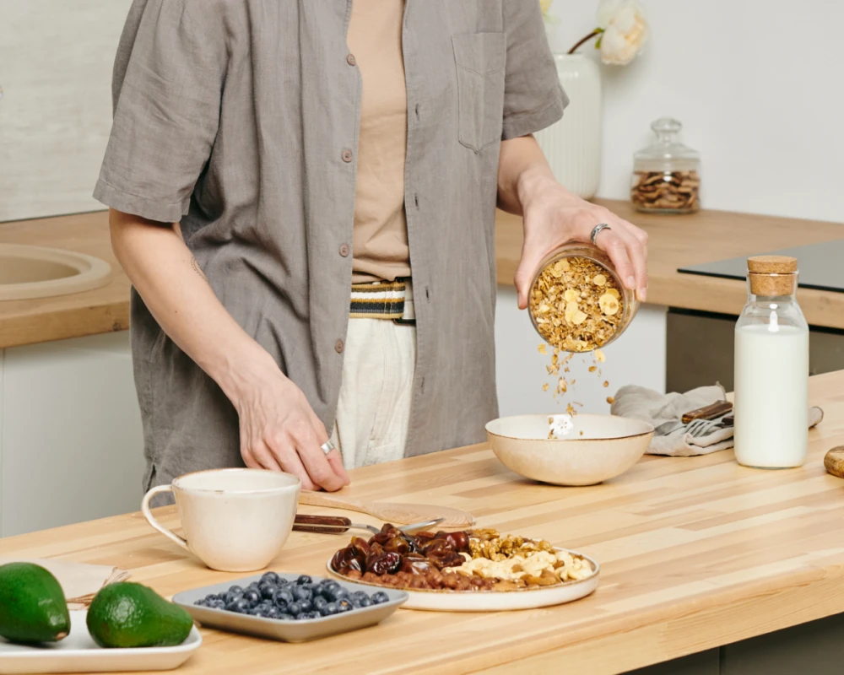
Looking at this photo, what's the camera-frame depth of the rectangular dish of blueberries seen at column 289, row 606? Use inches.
About 75.4 in
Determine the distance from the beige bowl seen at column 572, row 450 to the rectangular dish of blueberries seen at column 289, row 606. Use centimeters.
About 54.1 cm
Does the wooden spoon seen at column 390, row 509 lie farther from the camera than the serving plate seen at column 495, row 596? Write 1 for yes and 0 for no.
1
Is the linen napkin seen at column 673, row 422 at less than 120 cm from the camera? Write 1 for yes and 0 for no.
0
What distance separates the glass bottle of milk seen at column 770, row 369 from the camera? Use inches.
About 96.7 in
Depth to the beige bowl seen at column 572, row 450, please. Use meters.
About 2.365 m
